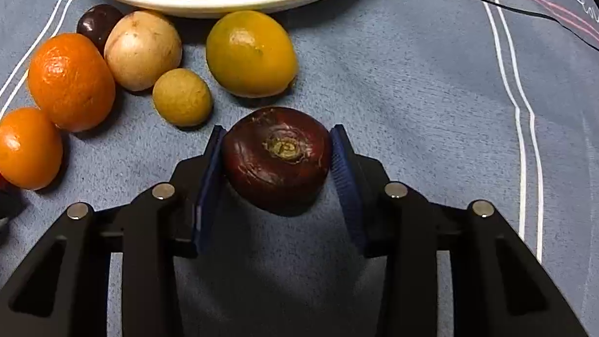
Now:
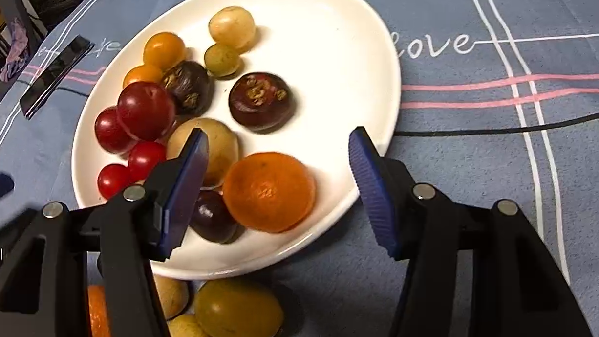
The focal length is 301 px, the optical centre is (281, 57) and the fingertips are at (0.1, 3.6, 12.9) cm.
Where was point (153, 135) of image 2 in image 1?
out of view
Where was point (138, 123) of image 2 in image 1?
out of view
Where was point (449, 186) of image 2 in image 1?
[430, 11]
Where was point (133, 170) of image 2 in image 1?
out of view
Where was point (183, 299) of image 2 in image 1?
[177, 57]
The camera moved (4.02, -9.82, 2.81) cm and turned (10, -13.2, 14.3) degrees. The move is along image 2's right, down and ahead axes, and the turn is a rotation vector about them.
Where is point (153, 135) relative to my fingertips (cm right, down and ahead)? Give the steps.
In image 1: out of view, so can't triangulate
Depth: about 18.2 cm
Right of the camera: about -8.4 cm
Down from the camera: about 5.2 cm
Offset = (right, down, depth) - fingertips = (-8.4, 5.2, 18.2) - (0.1, 3.6, 12.9) = (-8.5, 1.6, 5.3) cm
Would closing now pinch that exact spot? no
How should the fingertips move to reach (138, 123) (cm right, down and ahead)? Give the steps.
In image 1: out of view, so can't triangulate
Depth: about 17.7 cm
Right of the camera: about -9.3 cm
Down from the camera: about 4.3 cm
Offset = (right, down, depth) - fingertips = (-9.3, 4.3, 17.7) - (0.1, 3.6, 12.9) = (-9.4, 0.7, 4.8) cm
Would closing now pinch that exact spot? no
